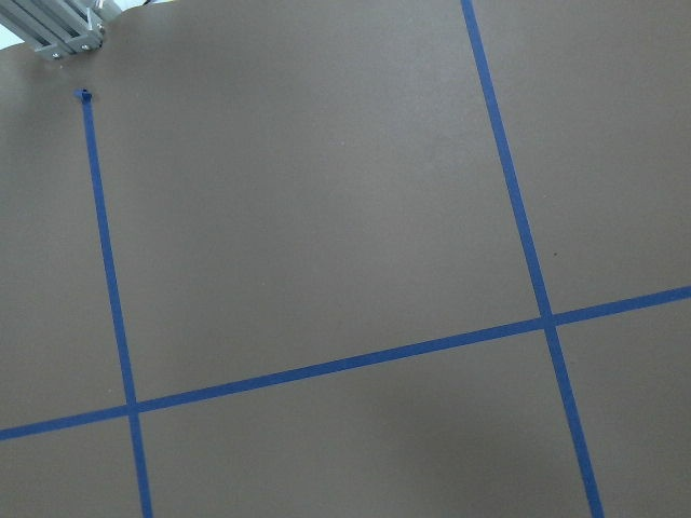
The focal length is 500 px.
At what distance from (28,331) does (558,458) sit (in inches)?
20.29

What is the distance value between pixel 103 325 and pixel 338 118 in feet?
1.012

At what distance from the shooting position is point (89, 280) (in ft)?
1.638

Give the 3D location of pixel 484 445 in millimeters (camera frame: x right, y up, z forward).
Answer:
(120, -163, 434)

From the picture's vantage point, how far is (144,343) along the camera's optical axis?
1.588ft

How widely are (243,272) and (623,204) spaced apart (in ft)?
1.159

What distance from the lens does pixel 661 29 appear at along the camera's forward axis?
460 mm

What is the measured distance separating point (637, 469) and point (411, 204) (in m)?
0.296

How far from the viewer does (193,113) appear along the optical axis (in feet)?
1.664

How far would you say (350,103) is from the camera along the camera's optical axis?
48.8 centimetres

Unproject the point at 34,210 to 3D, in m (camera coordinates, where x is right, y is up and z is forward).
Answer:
(-0.324, 0.048, 0.517)

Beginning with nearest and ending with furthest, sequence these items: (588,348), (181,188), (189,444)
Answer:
1. (588,348)
2. (189,444)
3. (181,188)

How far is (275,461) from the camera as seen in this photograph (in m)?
0.455

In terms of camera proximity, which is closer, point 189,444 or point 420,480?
point 420,480

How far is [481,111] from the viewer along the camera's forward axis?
471 millimetres

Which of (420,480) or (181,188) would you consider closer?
(420,480)

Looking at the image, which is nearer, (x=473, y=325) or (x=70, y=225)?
(x=473, y=325)

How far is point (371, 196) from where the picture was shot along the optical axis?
0.474 meters

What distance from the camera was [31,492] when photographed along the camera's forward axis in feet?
1.574

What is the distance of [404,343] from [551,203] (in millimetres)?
184

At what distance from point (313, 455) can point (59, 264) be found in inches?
12.48

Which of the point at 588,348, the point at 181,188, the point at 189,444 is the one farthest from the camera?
the point at 181,188

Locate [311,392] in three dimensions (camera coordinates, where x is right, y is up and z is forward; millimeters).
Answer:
(-32, -124, 459)
